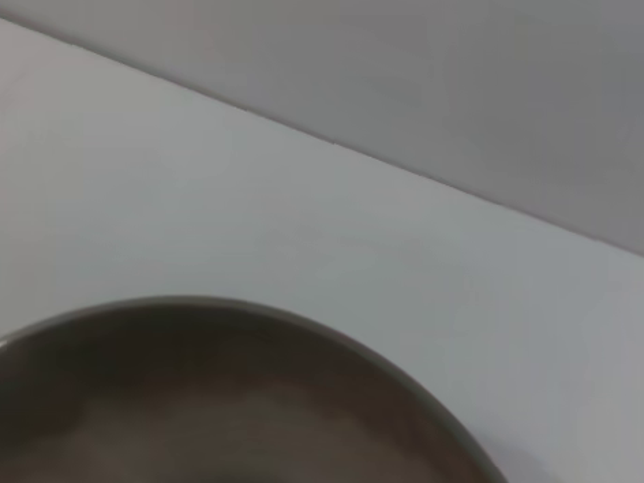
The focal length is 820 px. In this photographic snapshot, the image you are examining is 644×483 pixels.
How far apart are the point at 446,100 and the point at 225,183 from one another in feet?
0.414

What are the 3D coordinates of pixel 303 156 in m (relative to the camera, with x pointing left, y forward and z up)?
(0.010, 0.464, 0.048)

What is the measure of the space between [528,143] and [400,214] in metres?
0.074

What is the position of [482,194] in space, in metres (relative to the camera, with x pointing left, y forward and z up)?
(-0.087, 0.445, 0.025)

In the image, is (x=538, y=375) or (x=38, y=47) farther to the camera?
(x=38, y=47)

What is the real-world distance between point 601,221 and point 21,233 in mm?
296

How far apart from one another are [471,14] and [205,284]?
6.95 inches

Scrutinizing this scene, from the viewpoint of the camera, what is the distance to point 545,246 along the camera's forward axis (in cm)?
41.8

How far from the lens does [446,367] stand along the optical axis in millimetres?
370

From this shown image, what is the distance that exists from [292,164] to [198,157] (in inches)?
2.08

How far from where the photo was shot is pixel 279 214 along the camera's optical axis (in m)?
0.434

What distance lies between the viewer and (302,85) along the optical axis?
45.9 centimetres

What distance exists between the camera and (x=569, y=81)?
14.66 inches

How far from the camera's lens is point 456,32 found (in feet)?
1.254

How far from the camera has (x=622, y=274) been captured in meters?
0.405

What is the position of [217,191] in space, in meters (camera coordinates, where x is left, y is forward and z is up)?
(0.056, 0.446, 0.027)

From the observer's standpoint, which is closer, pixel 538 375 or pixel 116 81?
pixel 538 375

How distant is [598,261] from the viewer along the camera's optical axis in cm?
41.0

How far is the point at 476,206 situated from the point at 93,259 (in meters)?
0.199

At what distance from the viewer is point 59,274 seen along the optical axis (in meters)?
0.411
